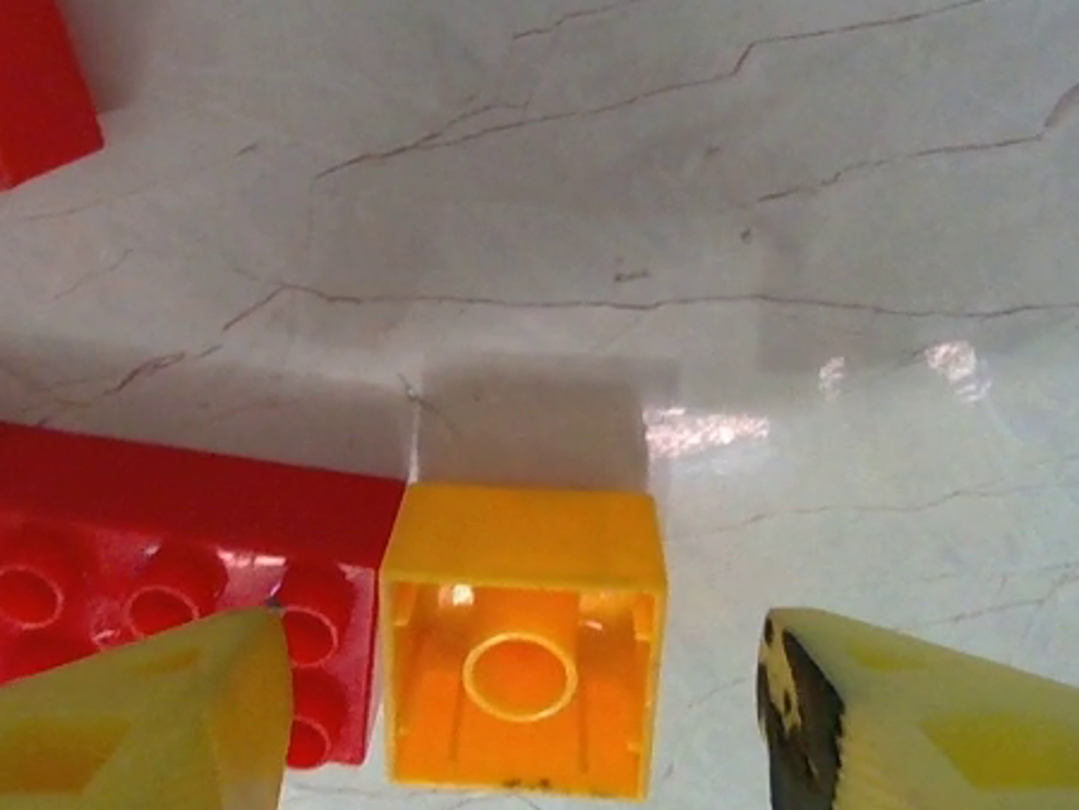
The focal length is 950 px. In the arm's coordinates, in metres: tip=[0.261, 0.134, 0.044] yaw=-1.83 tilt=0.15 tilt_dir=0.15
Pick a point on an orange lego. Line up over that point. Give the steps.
Orange lego: pixel (526, 593)
Where the gripper would land: (528, 571)
Gap right in the image ≈ 0.000 m
Gap up in the image ≈ -0.004 m
Image right, in the arm's axes = (cos(yaw), sin(yaw)) = (cos(-1.83), sin(-1.83)) = (-0.256, -0.967)
Image up, in the arm's axes = (-sin(yaw), cos(yaw)) = (0.967, -0.256)
Move = gap right × image right + gap up × image up = 0.000 × (-0.256, -0.967) + (-0.004) × (0.967, -0.256) = (-0.004, 0.001) m
Target = tip + move = (0.261, 0.134) + (-0.004, 0.001) = (0.257, 0.135) m
Distance to move = √((-0.004)² + 0.001²) = 0.004 m
Lined up to begin with (within 0.02 m)? 0.004 < 0.02, so yes
